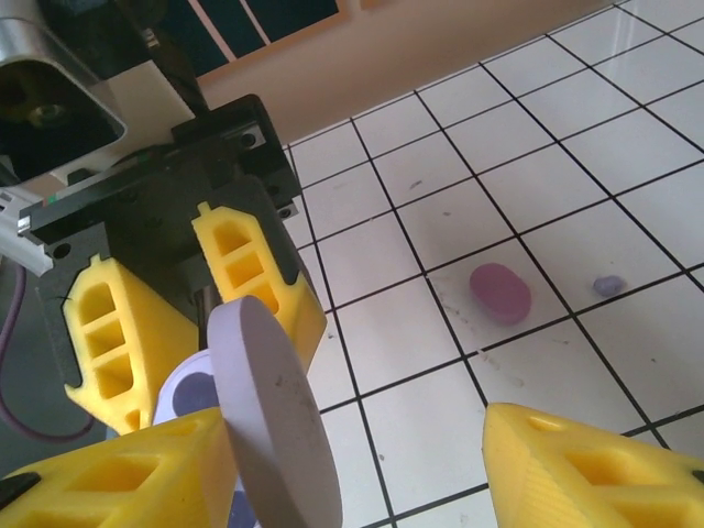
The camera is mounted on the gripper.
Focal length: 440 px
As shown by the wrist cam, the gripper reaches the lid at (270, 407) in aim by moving up.
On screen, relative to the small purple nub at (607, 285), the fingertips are lower.
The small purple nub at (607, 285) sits 35 cm from the gripper's fingertips.
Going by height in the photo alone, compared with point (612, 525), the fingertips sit higher.
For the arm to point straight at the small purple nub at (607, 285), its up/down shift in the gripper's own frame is 10 cm down.
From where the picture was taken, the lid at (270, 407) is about 8 cm away.
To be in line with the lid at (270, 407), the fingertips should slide 2 cm to the left.
